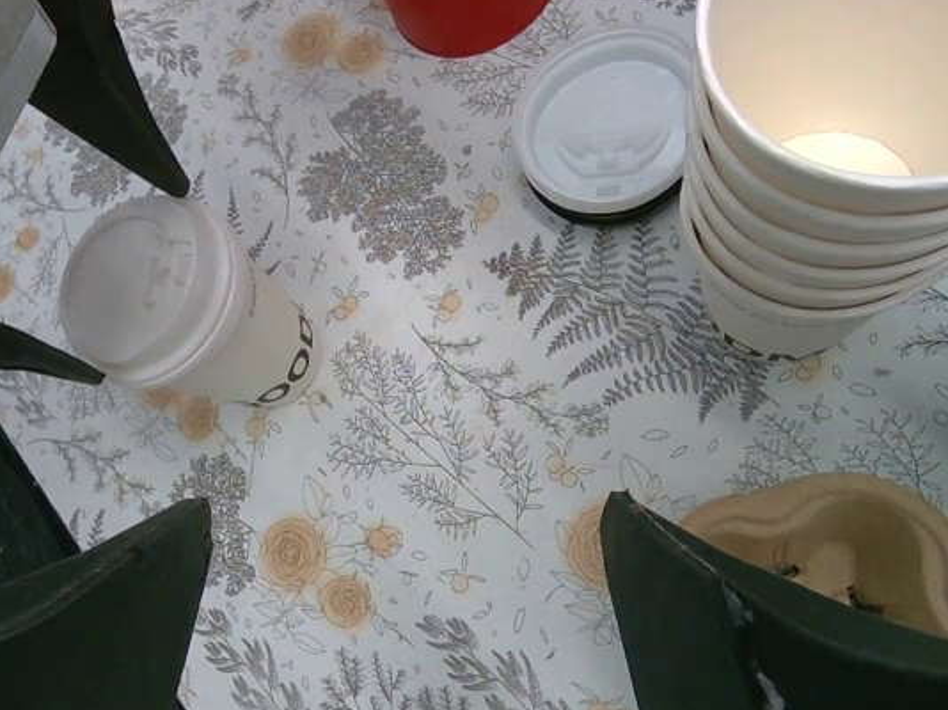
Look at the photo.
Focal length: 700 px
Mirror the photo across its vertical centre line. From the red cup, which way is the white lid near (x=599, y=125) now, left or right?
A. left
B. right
A
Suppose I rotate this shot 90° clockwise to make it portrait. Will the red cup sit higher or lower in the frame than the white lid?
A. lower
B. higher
B
